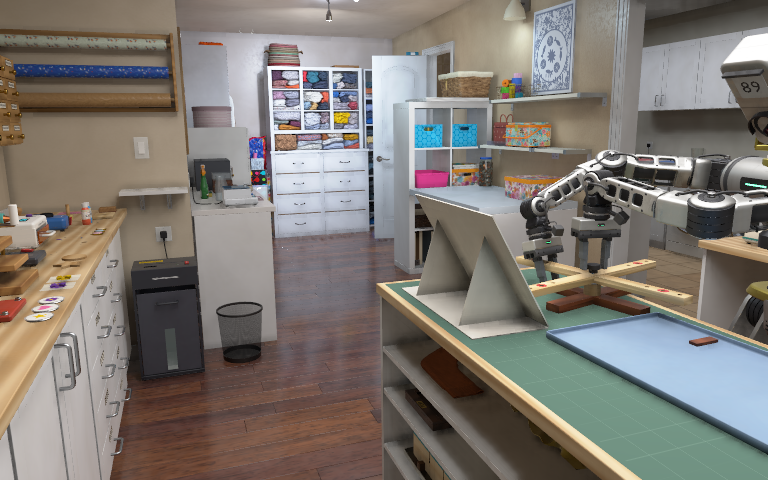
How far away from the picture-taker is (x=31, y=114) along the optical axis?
2.961m

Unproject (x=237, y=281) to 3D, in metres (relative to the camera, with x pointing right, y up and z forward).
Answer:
(-0.874, -0.248, 3.476)

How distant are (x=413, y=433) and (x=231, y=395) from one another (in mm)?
1397

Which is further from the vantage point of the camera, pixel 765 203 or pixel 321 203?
pixel 321 203

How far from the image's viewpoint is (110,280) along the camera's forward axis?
250.1 cm

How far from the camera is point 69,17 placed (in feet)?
9.643

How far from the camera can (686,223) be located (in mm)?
1221

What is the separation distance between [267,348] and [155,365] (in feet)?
2.172

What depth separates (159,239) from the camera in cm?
326.6

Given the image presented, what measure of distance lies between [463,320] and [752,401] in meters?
0.567

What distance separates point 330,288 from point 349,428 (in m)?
2.248

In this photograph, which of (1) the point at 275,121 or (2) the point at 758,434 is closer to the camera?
(2) the point at 758,434

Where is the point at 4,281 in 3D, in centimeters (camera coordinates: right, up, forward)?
(-103.2, -11.3, 158.4)

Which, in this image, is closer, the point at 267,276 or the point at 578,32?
the point at 267,276

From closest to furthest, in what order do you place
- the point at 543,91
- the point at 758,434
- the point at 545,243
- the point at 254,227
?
the point at 758,434 → the point at 545,243 → the point at 254,227 → the point at 543,91

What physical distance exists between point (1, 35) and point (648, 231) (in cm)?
418.2

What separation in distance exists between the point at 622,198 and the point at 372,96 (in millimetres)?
5331

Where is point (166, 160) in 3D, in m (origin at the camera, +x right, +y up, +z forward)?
(-1.199, 0.438, 3.211)

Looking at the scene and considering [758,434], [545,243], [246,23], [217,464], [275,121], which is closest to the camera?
[758,434]

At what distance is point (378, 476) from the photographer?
221.2 centimetres

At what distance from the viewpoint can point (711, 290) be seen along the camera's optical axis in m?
2.593

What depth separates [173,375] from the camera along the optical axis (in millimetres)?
3100

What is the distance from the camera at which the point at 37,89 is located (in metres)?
2.950
